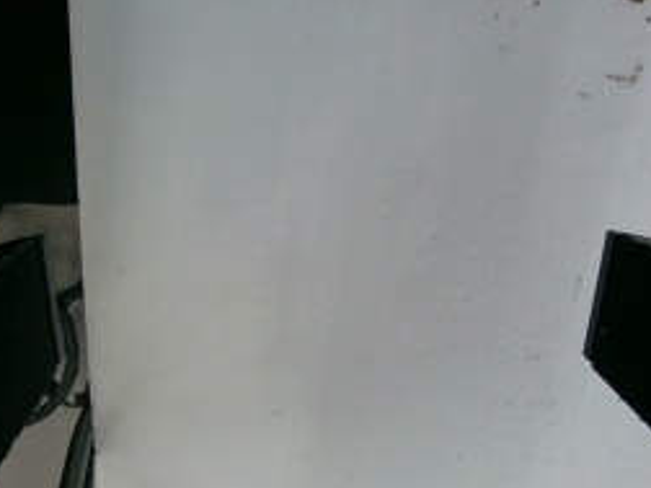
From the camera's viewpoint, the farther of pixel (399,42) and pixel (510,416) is pixel (510,416).
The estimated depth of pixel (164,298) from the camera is 27.0 cm.
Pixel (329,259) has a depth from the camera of 26.8 cm.
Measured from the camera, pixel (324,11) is 23.5 cm away.
